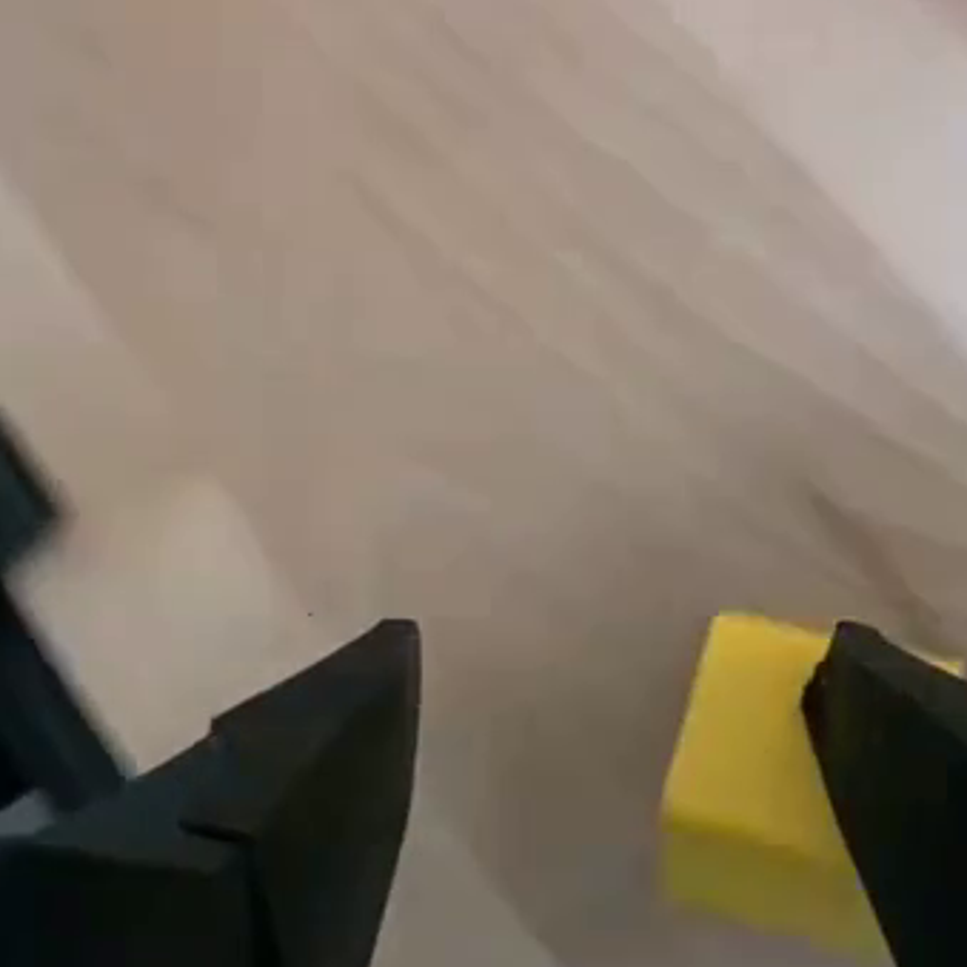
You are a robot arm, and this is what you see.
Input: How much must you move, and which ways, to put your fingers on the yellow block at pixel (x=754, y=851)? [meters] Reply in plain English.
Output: Looks like 0.014 m to the right, 0.018 m down and 0.013 m back.
